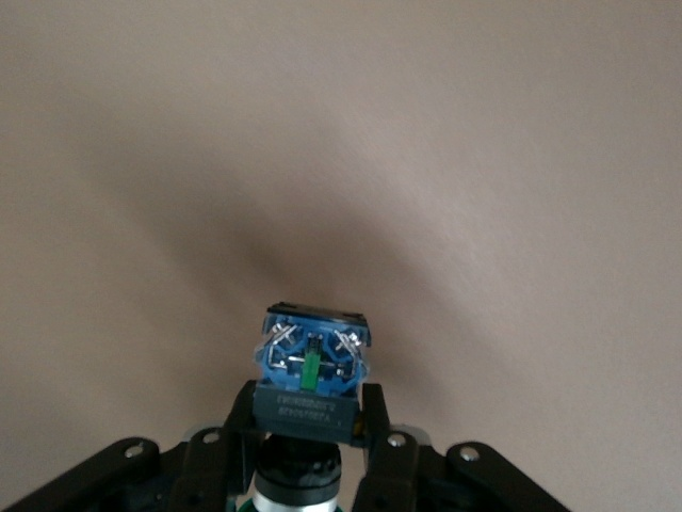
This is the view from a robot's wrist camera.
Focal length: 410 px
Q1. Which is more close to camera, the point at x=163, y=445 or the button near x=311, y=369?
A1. Looks like the button near x=311, y=369.

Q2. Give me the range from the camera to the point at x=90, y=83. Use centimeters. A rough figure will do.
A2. About 19 cm.

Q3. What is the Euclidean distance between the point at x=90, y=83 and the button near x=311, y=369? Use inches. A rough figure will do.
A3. ~7 in

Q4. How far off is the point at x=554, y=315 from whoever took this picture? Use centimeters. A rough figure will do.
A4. The point at x=554, y=315 sits about 20 cm away.

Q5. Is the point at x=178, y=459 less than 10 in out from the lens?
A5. yes

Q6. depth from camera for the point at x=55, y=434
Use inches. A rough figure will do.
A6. 8 in from the camera.

